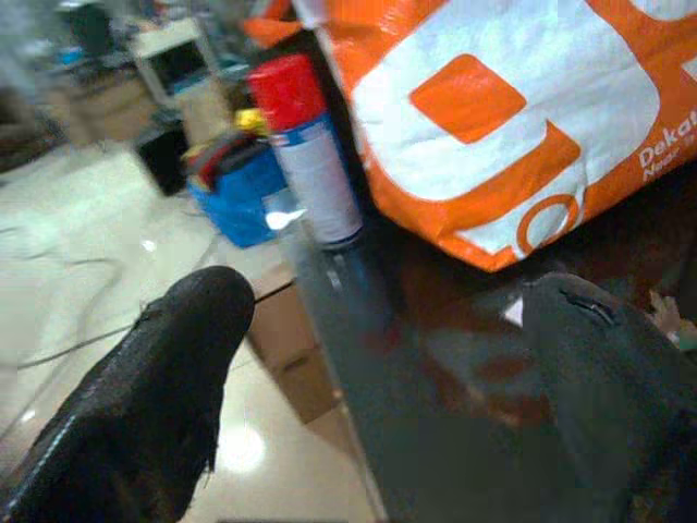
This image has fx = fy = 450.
In camera coordinates, the surface at column 586, row 210 has a depth of 0.371 m.
Looking through the camera, the surface at column 674, row 51 is about 0.314 m away.
The surface at column 392, row 113 and the surface at column 227, row 320 differ in depth, and the closer of them is the surface at column 227, row 320.
The straight-line distance between the surface at column 227, row 320 and the surface at column 449, row 435 is 0.253 m.
The distance between the lens and the surface at column 407, row 96 is 0.312 m.
The surface at column 449, row 435 has a depth from the camera of 0.301 m.
